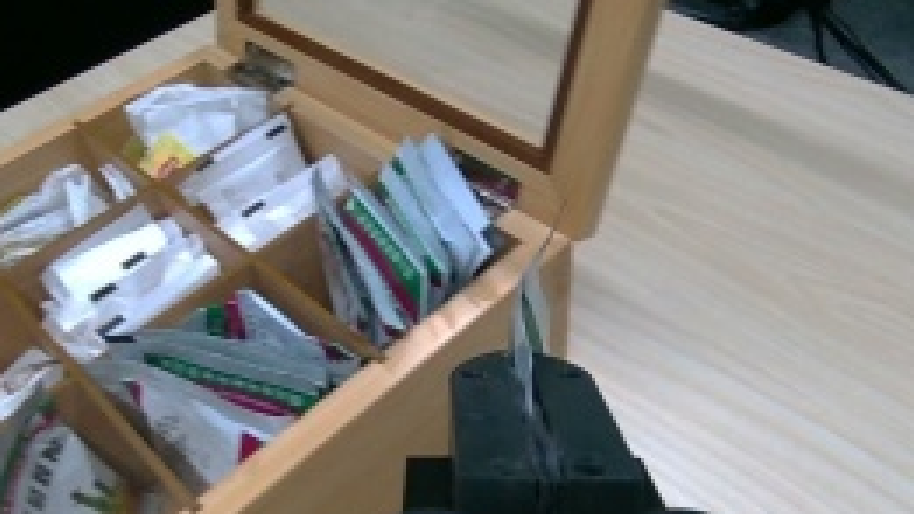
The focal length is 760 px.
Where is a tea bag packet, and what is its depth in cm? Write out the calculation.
Pixel: (187, 117)
Opposite edges: (143, 140), (249, 87)
Size in pixels = sqrt((249 - 143)^2 + (140 - 87)^2) = 119 px
True size ≈ 5.3 cm
Distance = focal length * true size / size in pixels = 760 * 5.3 / 119 = 33.8 cm
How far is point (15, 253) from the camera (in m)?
0.32
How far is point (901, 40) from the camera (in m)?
1.50
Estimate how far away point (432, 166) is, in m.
0.27
